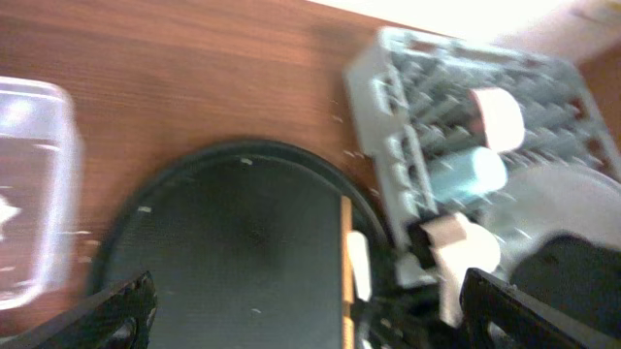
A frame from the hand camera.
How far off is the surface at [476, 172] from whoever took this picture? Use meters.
0.428 meters

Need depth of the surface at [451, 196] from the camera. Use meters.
0.472 meters

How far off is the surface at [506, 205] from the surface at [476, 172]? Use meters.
0.140 meters

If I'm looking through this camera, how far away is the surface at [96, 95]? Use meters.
0.383 meters

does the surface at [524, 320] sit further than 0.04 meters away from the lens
Yes

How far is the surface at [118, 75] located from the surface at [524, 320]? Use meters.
0.471 meters

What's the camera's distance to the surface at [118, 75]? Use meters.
0.401 meters

